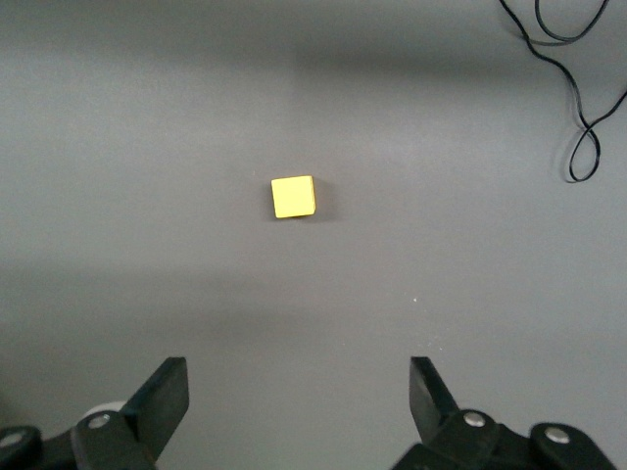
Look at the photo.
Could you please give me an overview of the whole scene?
The view is mostly an empty grey surface with soft shadows and a single yellow block above the middle. A thin black cable loops across the top right corner. The dark fingers of a gripper, with visible screws, reach in from the bottom left and bottom right.

How far is the spot at pixel (482, 276) from me, looking through this camera? No need to be exact. Reply in plain English.
Approximately 55 centimetres.

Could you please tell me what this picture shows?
A small yellow block sits on a plain grey surface, with a black cable at the top right and two black gripper fingers at the bottom.

If I'm looking through this camera, how far away is the spot at pixel (528, 195)? No need to be exact. Reply in plain English.
It's about 53 centimetres away.

Estimate the camera's range to the spot at pixel (253, 106). No need to be exact. Reply in plain English.
Its depth is about 52 centimetres.

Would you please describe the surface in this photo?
It is a plain, smooth grey surface.

How far is the block seen at (293, 198) from where the picture was taken? No need to be exact. Reply in plain English.
Approximately 49 centimetres.

